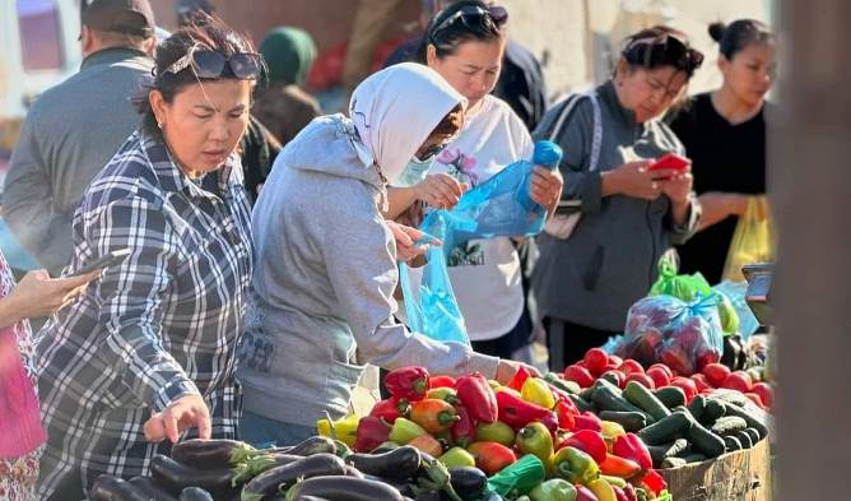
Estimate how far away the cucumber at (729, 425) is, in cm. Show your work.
Endpoints: (711, 429), (747, 423)
Actual span: about 9.4 cm
Apparent span = sqrt((747 - 711)^2 + (429 - 423)^2) = 36 px
Focal length: about 2880 px
Depth = focal length * actual span / apparent span = 2880 * 9.4 / 36 = 752.0 cm
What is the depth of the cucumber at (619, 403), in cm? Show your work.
Endpoints: (596, 384), (646, 418)
Actual span: about 15.9 cm
Apparent span = sqrt((646 - 596)^2 + (418 - 384)^2) = 60 px
Depth = focal length * actual span / apparent span = 2880 * 15.9 / 60 = 763.2 cm
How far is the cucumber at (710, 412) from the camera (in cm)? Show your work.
Endpoints: (689, 409), (726, 409)
Actual span: about 9.9 cm
Apparent span = 726 - 689 = 37 px
Depth = focal length * actual span / apparent span = 2880 * 9.9 / 37 = 770.6 cm
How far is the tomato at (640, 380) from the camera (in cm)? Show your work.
Endpoints: (626, 376), (655, 386)
Actual span: about 8.4 cm
Apparent span = sqrt((655 - 626)^2 + (386 - 376)^2) = 31 px
Depth = focal length * actual span / apparent span = 2880 * 8.4 / 31 = 780.4 cm
